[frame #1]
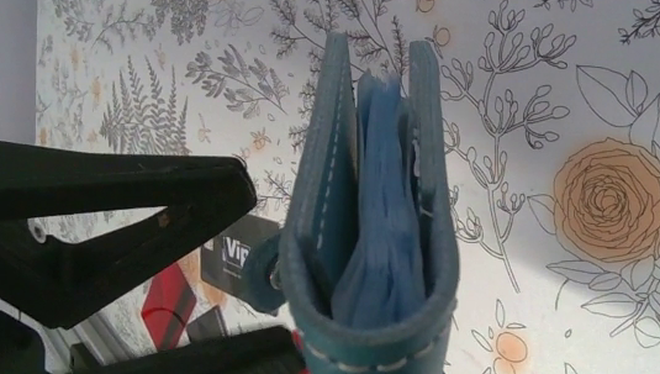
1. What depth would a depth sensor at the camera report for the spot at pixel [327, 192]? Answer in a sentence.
In this image, the depth of the spot at pixel [327, 192] is roughly 6.5 cm.
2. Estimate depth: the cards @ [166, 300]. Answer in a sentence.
From where the picture was taken, the cards @ [166, 300] is about 40.2 cm away.
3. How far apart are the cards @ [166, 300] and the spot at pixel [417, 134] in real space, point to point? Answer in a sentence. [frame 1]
From the cards @ [166, 300] to the spot at pixel [417, 134] it is 36.6 cm.
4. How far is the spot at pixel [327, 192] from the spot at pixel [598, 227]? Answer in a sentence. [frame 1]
A string stretched from the spot at pixel [327, 192] to the spot at pixel [598, 227] would measure 13.2 cm.
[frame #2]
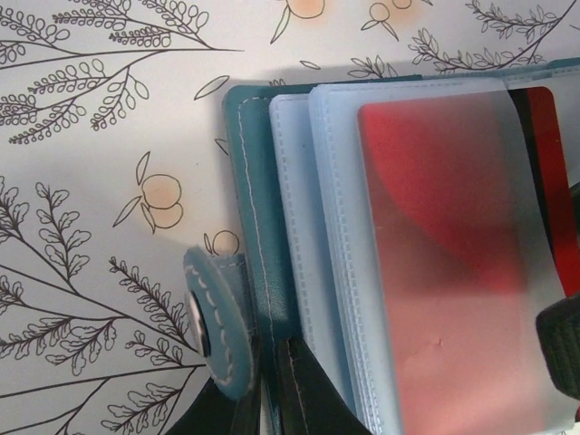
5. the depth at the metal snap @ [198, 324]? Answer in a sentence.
From the lens, the metal snap @ [198, 324] is about 9.4 cm away.
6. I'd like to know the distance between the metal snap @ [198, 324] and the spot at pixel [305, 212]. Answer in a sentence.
The distance of the metal snap @ [198, 324] from the spot at pixel [305, 212] is about 3.7 cm.
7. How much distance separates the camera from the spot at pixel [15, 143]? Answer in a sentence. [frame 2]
The spot at pixel [15, 143] has a depth from the camera of 8.6 cm.
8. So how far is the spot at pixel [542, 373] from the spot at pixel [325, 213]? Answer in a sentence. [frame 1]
The spot at pixel [325, 213] lies at a distance from the spot at pixel [542, 373] of about 15.4 cm.
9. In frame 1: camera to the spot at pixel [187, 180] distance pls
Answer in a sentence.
The estimated depth of the spot at pixel [187, 180] from the camera is 12.8 cm.
